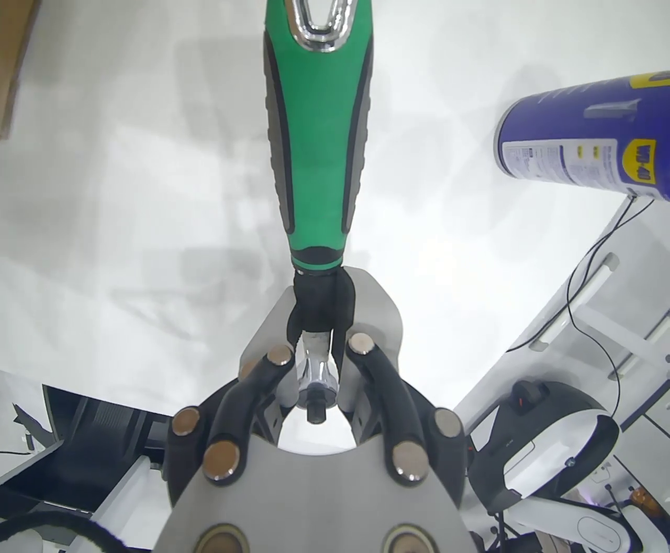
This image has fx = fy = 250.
Of the spot at pixel (506,480) and the spot at pixel (80,193), nearest the camera position is the spot at pixel (80,193).
The actual distance between the spot at pixel (506,480) and the spot at pixel (119,165) is close to 145cm.
The spot at pixel (385,187) has a depth from the camera of 15cm.
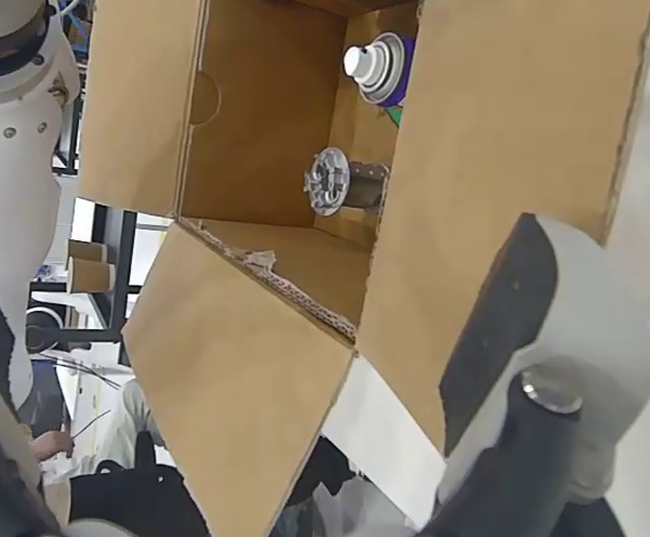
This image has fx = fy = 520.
Of the spot at pixel (241,374) and the spot at pixel (570,18), nearest the camera position is the spot at pixel (570,18).
The actual distance between the spot at pixel (188,536) and the spot at pixel (570,18) is close to 112cm.
The spot at pixel (464,393) has a depth from the camera of 10cm.
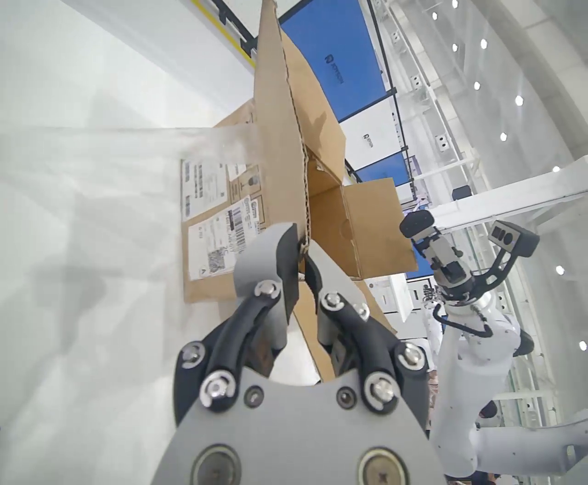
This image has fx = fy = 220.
Of the spot at pixel (381,77) and the spot at pixel (232,11), nearest the camera position is the spot at pixel (232,11).
The actual distance between the spot at pixel (175,45) and the spot at pixel (217,38) is close to 61cm.
The spot at pixel (217,38) has a depth from the camera of 168cm.
